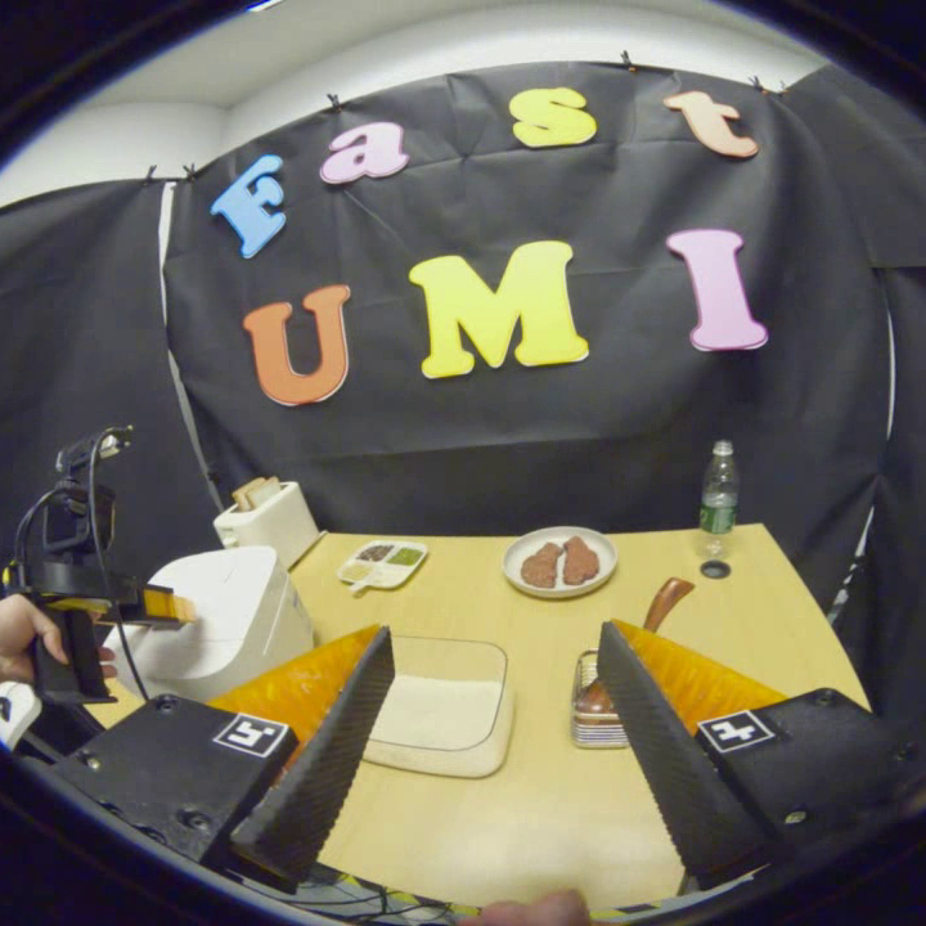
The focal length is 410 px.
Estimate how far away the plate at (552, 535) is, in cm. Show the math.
Actual size ≈ 19.6 cm
Opposite edges: (503, 562), (616, 562)
Size in the image = 616 - 503 = 113 px
Distance from the camera = focal length · actual size / size in the image = 410 · 19.6 / 113 = 71.1 cm
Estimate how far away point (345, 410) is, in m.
0.927
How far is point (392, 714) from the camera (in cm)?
40.5
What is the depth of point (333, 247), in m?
0.805
